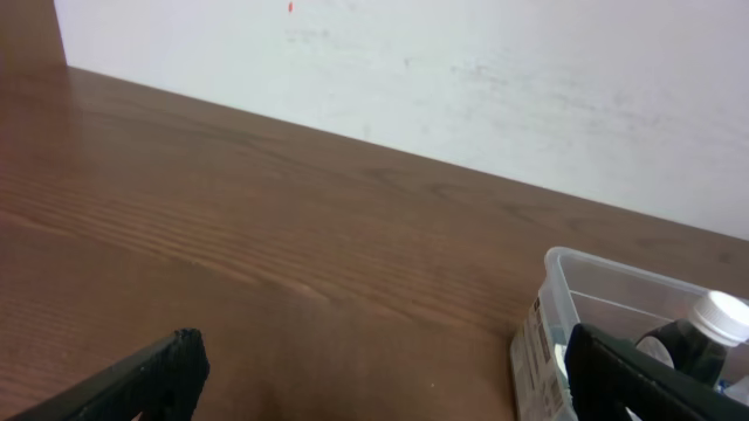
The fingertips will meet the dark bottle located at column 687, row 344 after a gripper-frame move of 20 cm to the right, 12 cm down and 11 cm forward.
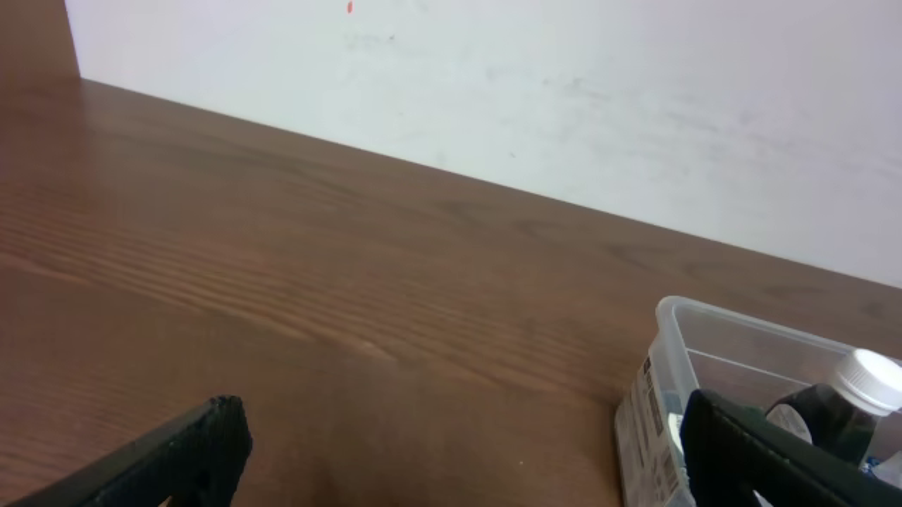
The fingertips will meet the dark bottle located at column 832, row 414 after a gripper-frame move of 21 cm to the right, 11 cm down and 11 cm forward.
